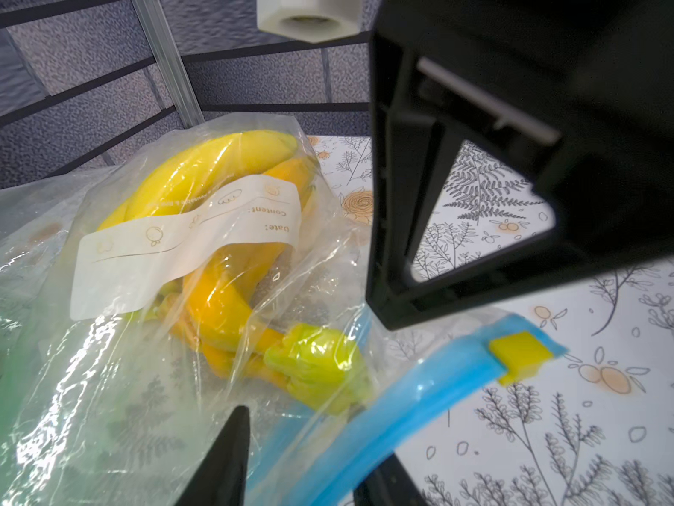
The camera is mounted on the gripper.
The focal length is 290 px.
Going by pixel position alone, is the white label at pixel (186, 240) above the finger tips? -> Yes
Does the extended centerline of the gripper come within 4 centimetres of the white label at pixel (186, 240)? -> No
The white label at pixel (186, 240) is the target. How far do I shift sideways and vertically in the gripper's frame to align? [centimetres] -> left: 6.0; up: 2.3
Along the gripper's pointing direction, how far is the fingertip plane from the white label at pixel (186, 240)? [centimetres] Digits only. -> 8.3
